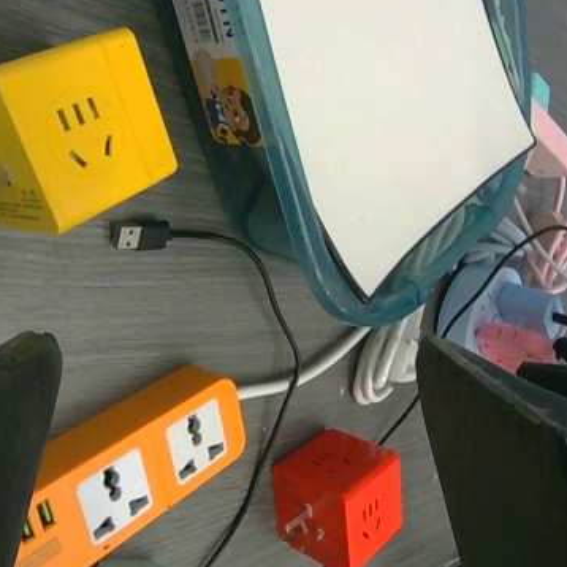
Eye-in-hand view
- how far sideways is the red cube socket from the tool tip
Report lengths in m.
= right: 0.056
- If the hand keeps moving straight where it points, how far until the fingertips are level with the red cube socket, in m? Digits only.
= 0.052
